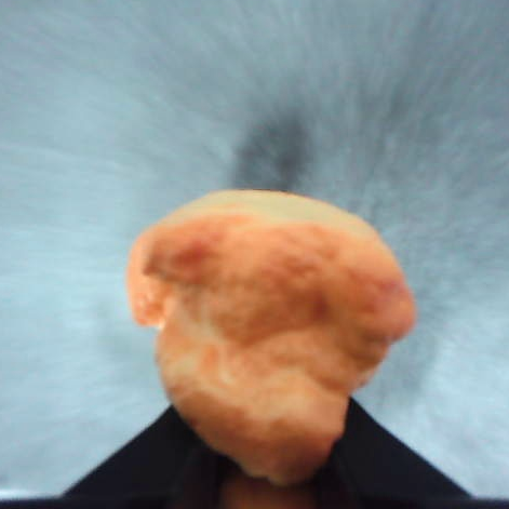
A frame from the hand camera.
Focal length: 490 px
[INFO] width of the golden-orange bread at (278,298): 4.6 centimeters
